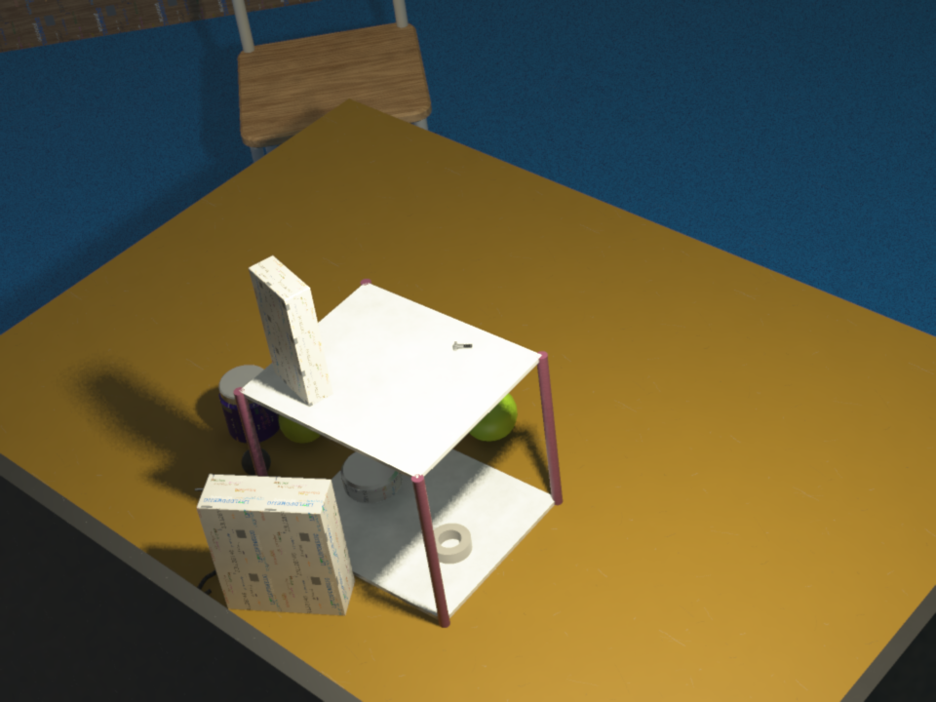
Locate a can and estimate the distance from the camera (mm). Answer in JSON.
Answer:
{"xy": [369, 480], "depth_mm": 2325}

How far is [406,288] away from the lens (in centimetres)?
270.8

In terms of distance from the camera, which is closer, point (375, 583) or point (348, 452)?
point (375, 583)

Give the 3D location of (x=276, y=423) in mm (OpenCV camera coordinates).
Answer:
(-285, 108, 2466)

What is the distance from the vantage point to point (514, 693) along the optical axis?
2.073m

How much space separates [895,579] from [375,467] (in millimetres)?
724

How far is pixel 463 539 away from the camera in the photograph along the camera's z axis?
224.3cm

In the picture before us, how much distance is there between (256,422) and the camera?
95.93 inches

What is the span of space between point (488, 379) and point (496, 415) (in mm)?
265

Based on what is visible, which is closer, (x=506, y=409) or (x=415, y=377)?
(x=415, y=377)

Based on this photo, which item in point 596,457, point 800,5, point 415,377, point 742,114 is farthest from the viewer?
point 800,5

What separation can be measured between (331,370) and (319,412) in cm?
8.1

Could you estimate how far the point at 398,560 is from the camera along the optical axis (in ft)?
7.393

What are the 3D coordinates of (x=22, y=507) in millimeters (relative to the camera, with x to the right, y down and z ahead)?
(-458, 161, 1704)

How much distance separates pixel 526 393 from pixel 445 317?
318mm

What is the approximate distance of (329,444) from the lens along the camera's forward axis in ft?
8.039

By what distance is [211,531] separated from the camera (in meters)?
2.127

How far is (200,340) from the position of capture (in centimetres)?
266.5
